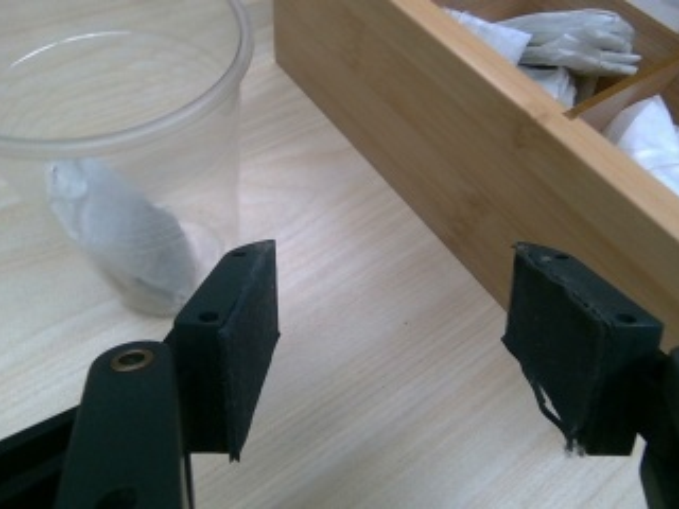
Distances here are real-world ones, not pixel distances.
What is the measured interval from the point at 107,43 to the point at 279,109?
0.105 m

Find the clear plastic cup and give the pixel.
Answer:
(88, 128)

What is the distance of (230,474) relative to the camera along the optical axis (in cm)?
14.1

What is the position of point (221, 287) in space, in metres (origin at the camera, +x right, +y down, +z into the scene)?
(-0.021, 0.006, 0.082)

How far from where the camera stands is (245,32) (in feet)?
0.349

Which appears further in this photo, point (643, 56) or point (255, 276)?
point (643, 56)

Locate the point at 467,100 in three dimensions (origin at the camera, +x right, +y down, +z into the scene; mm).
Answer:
(40, -48, 143)

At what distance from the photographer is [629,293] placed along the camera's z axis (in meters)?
0.125

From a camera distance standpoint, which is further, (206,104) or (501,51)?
(501,51)

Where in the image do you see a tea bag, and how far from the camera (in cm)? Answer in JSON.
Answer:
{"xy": [119, 240], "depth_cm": 11.5}

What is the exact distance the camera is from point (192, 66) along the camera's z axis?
13.2 cm

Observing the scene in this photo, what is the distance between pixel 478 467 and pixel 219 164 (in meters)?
0.121

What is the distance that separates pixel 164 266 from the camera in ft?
0.433

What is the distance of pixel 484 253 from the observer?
0.171 meters

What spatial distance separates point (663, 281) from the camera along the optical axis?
11.5 cm

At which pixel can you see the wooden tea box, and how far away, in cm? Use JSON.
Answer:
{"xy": [501, 136], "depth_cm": 13.8}

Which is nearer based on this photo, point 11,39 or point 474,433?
point 11,39

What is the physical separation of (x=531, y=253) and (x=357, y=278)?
0.094 metres

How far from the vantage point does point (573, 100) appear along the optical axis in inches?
6.67

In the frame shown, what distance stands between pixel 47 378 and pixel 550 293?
0.505ft
